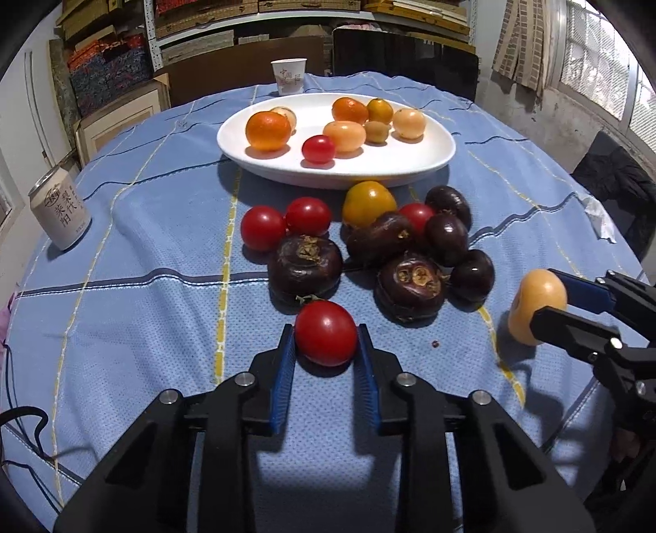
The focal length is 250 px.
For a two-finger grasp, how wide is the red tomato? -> 2.9 centimetres
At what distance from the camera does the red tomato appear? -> 10.6 centimetres
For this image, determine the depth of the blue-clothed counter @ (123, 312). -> 13.6 centimetres
